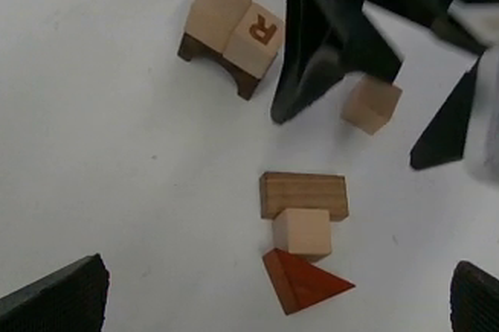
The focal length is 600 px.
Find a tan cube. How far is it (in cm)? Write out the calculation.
Location: (302, 229)
Endpoints: (273, 235), (330, 235)
Size in pixels = 330 - 273 = 57 px
True size ≈ 3.7 cm
Distance = focal length * true size / size in pixels = 600 * 3.7 / 57 = 38.9 cm
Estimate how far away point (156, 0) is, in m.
0.427
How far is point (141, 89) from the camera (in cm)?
40.2
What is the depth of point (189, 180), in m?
0.394
